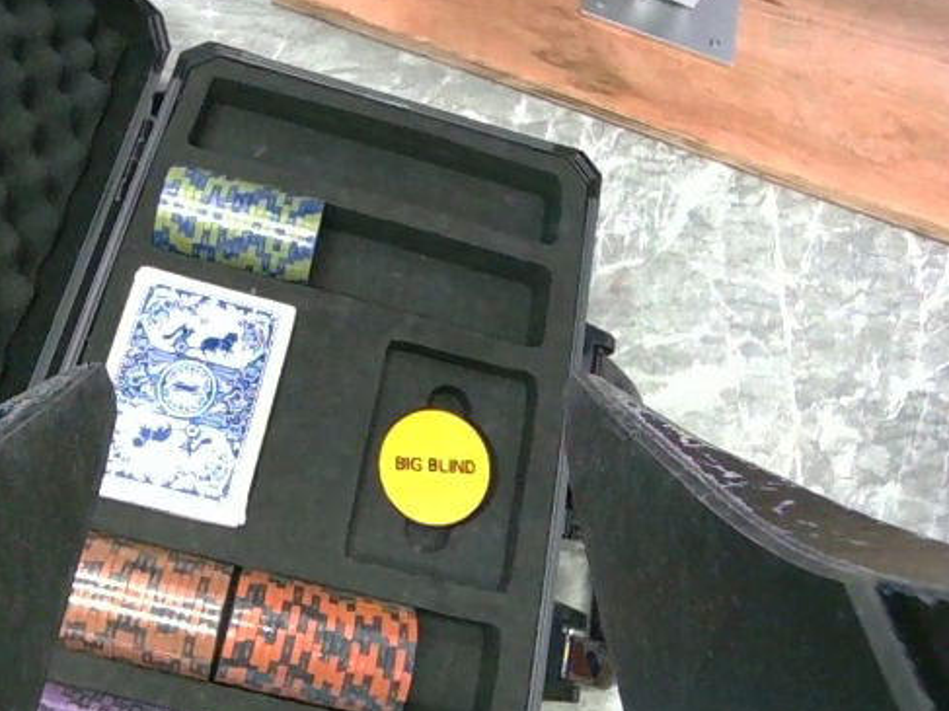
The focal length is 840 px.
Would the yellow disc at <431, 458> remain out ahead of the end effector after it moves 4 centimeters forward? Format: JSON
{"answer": true}

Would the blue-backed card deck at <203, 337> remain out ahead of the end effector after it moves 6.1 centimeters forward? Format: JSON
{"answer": true}

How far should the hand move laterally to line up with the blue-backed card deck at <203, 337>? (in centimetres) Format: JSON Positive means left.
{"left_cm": 6.1}

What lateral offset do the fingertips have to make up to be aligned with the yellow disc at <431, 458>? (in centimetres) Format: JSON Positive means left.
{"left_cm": -3.1}

